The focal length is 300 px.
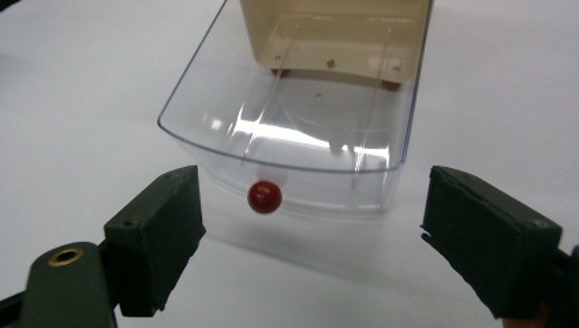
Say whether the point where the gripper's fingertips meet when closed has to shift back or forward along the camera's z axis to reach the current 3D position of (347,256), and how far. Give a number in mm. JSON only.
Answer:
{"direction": "forward", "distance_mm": 45}

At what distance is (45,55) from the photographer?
0.358m

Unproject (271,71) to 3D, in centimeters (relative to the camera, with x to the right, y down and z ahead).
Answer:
(-1.6, -8.2, 26.5)

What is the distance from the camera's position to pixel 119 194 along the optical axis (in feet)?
0.678

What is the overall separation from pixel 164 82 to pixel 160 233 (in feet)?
0.816

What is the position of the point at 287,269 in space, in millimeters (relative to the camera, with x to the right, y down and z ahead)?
(-1, 56, 157)

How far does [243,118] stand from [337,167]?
0.088 meters

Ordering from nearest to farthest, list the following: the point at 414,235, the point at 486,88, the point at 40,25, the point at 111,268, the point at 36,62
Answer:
the point at 111,268 → the point at 414,235 → the point at 486,88 → the point at 36,62 → the point at 40,25

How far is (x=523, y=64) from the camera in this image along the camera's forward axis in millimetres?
224

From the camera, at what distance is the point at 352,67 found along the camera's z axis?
22.9 cm

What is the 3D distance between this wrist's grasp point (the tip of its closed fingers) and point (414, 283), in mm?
81

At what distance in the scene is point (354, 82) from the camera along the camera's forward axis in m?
0.239

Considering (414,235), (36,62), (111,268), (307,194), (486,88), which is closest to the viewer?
(111,268)

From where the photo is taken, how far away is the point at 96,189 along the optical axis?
213 mm

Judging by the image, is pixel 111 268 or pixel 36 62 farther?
pixel 36 62

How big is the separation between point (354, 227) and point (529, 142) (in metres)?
0.123

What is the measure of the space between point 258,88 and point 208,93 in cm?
4.6

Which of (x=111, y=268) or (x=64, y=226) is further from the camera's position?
(x=64, y=226)

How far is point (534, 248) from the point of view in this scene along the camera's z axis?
0.062 meters

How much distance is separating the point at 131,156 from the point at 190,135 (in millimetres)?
47

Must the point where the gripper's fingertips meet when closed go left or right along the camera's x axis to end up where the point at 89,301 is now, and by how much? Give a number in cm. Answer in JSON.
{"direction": "left", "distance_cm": 4.2}

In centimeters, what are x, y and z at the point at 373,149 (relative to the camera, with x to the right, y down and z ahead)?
(5.6, -0.9, 19.7)

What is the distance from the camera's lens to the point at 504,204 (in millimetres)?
70

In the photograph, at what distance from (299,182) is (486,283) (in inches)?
4.94

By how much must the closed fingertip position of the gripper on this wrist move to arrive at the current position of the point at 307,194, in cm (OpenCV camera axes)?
(0.3, 1.3, 7.1)

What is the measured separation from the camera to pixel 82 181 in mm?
221

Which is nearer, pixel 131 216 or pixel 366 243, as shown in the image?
pixel 131 216
